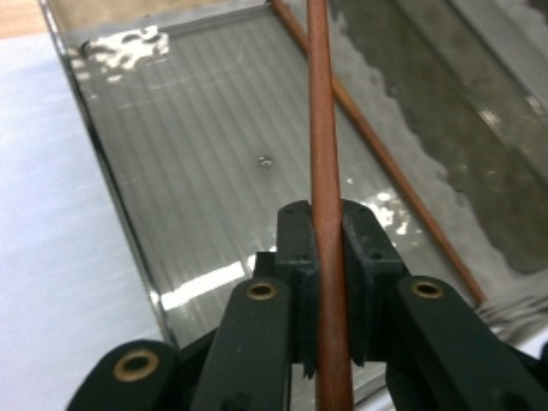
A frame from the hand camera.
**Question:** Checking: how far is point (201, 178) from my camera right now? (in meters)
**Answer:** Point (201, 178) sits about 0.216 meters away.

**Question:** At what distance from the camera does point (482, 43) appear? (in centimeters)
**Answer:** About 17.9 centimeters.

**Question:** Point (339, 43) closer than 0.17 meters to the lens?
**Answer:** No.

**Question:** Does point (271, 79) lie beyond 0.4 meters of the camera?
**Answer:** No.

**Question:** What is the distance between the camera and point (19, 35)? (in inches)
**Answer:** Point (19, 35) sits about 9.7 inches away.

